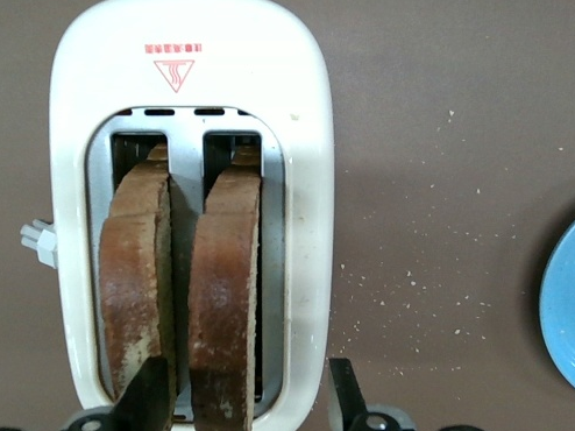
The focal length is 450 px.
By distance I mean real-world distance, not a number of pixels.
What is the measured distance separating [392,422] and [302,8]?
0.30 m

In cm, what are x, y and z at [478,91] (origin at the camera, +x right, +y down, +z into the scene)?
(14.4, -9.4, 34.0)

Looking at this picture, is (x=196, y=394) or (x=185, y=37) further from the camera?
(x=185, y=37)

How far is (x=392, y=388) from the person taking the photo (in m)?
0.39

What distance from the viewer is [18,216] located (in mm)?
365

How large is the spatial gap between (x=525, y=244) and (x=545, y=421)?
0.16 meters

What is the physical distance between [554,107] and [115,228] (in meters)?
0.33

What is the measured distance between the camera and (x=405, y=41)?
334mm

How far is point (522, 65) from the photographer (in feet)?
1.10

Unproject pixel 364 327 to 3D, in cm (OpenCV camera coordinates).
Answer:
(6.4, 9.4, 37.9)

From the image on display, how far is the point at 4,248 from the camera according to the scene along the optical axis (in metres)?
0.37

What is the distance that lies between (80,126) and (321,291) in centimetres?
12.9

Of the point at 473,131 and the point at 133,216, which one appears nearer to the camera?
the point at 133,216

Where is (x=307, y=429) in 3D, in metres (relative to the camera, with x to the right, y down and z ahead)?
(0.018, 0.188, 0.399)

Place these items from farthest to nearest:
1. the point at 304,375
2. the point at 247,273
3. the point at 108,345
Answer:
the point at 304,375 → the point at 108,345 → the point at 247,273

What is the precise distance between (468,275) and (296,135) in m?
0.24

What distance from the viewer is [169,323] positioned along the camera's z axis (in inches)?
7.81

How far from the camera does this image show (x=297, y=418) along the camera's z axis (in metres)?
0.22

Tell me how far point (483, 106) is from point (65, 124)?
29.0 centimetres

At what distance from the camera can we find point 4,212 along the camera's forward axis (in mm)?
365

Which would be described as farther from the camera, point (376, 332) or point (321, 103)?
point (376, 332)

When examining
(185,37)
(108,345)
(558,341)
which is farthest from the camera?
(558,341)

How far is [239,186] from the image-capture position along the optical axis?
0.18 m
